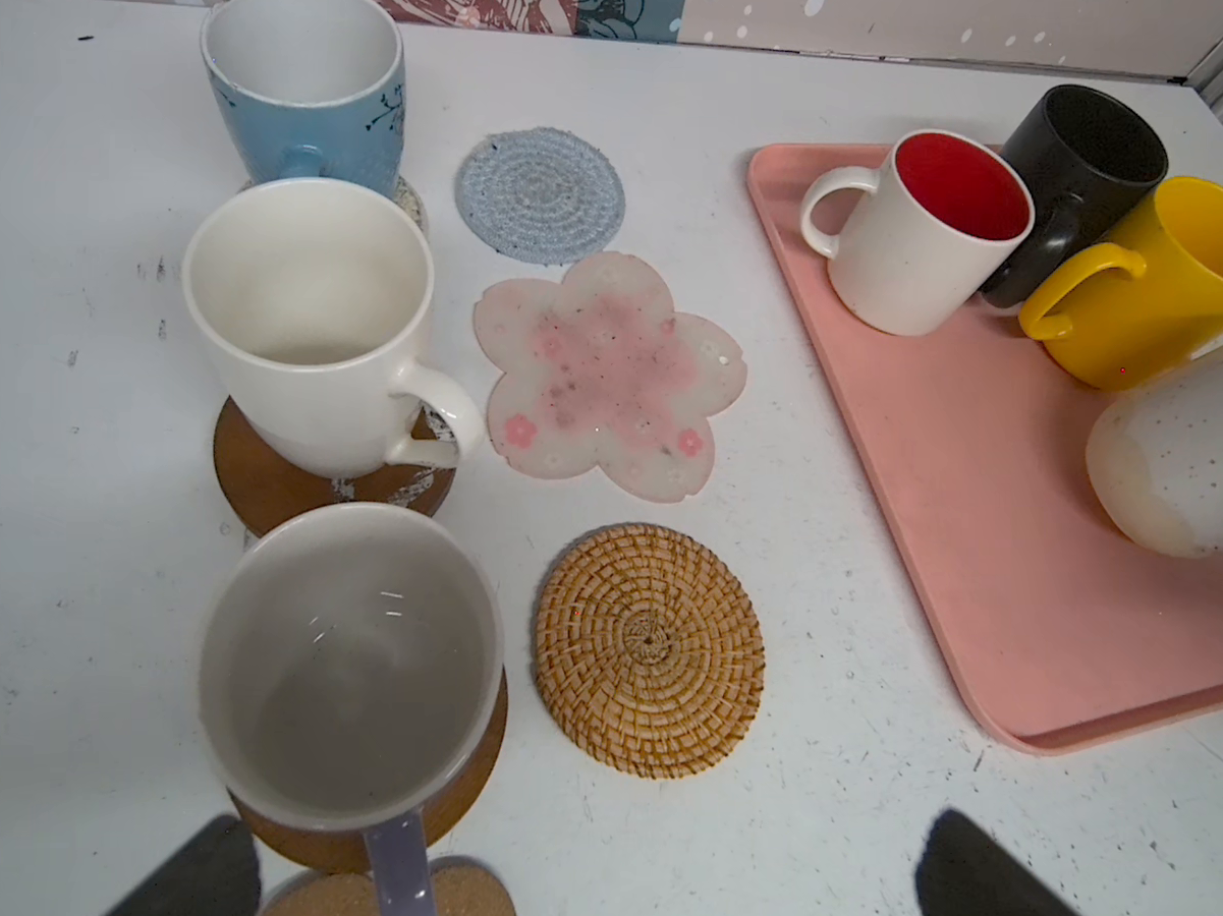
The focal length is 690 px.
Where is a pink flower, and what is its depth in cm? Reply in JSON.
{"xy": [609, 373], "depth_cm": 37.8}
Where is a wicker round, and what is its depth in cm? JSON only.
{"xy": [650, 647], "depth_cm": 31.0}
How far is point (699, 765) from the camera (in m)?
0.290
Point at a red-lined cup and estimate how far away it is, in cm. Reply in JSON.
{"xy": [911, 245], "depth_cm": 37.5}
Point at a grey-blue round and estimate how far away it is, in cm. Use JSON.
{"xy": [540, 194], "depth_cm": 42.8}
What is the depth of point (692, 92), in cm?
51.4
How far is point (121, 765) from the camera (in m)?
0.258
